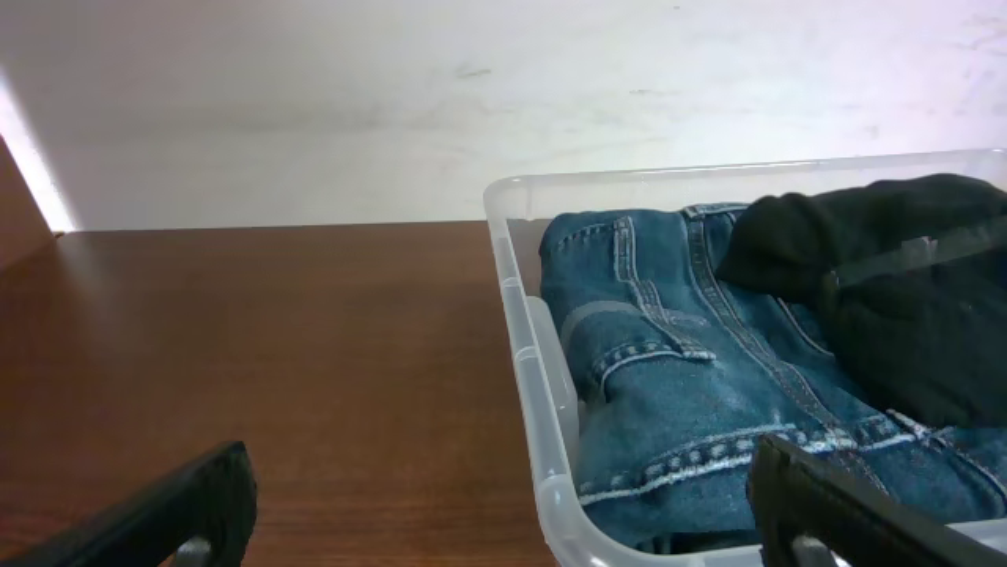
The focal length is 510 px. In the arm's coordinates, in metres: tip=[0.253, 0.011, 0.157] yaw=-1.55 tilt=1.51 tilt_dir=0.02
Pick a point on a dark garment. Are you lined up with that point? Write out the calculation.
Dark garment: at (914, 322)
Going straight down, the gripper lands: below the picture
Offset right in the picture ≈ 0.176 m
Offset up in the picture ≈ 0.116 m
Picture right, in the arm's axes = (cos(yaw), sin(yaw)) = (cos(-1.55), sin(-1.55)) = (0.021, -1.000)
Picture up, in the arm's axes = (-sin(yaw), cos(yaw)) = (1.000, 0.021)
Move = offset right × picture right + offset up × picture up = 0.176 × (0.021, -1.000) + 0.116 × (1.000, 0.021) = (0.120, -0.174) m
Goal = tip + move = (0.253, 0.011) + (0.120, -0.174) = (0.373, -0.163) m
Distance to move = √(0.120² + (-0.174)²) = 0.211 m
Lined up (within 0.02 m)? 0.211 ≥ 0.02, so no
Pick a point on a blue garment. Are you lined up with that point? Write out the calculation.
Blue garment: at (704, 369)
Going straight down, the gripper lands: below the picture
Offset right in the picture ≈ 0.081 m
Offset up in the picture ≈ 0.099 m
Picture right, in the arm's axes = (cos(yaw), sin(yaw)) = (cos(-1.55), sin(-1.55)) = (0.021, -1.000)
Picture up, in the arm's axes = (-sin(yaw), cos(yaw)) = (1.000, 0.021)
Move = offset right × picture right + offset up × picture up = 0.081 × (0.021, -1.000) + 0.099 × (1.000, 0.021) = (0.101, -0.079) m
Goal = tip + move = (0.253, 0.011) + (0.101, -0.079) = (0.354, -0.068) m
Distance to move = √(0.101² + (-0.079)²) = 0.128 m
Lined up (within 0.02 m)? 0.128 ≥ 0.02, so no
